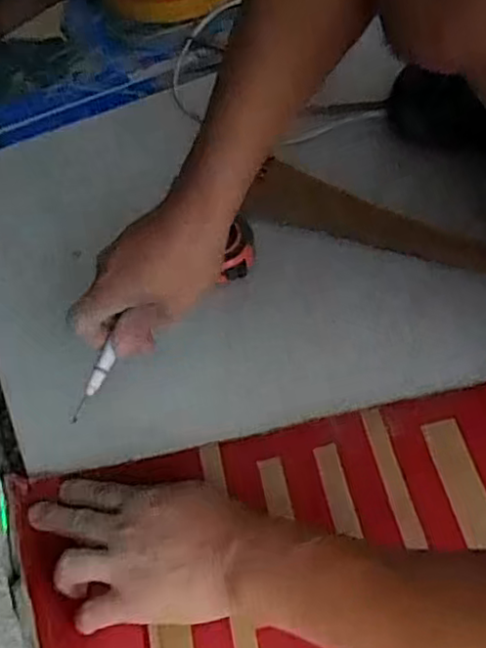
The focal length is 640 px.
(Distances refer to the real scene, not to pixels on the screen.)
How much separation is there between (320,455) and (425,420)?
90 millimetres

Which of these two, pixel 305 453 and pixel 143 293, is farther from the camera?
pixel 305 453

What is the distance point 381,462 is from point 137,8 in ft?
2.105

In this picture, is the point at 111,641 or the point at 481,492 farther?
the point at 481,492

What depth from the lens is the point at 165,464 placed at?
51.2 cm

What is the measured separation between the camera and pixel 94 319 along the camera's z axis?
44.9 centimetres

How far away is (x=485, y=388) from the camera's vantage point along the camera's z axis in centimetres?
53.6

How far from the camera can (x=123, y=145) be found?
752 mm

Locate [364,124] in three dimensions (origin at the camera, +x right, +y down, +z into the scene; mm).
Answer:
(134, -221, 692)

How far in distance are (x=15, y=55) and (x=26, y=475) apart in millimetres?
550

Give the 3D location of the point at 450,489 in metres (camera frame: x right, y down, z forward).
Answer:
(0.156, 0.123, 0.504)

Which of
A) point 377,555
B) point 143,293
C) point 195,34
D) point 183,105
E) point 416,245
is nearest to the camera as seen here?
point 377,555

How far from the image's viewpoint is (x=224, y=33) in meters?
0.804

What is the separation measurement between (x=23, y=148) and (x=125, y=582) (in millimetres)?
505

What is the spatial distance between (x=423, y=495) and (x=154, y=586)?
0.697ft

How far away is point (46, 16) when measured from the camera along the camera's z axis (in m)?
0.804

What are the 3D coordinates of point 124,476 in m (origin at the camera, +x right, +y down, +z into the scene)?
(-0.090, 0.113, 0.498)

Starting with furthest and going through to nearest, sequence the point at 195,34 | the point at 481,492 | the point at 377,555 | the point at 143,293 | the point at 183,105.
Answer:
the point at 195,34 > the point at 183,105 > the point at 481,492 > the point at 143,293 > the point at 377,555

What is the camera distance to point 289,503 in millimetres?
501

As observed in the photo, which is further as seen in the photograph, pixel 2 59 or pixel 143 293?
pixel 2 59

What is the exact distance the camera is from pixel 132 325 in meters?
0.463

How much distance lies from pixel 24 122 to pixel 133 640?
0.567 meters

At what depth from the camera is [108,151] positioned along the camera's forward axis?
0.747 metres
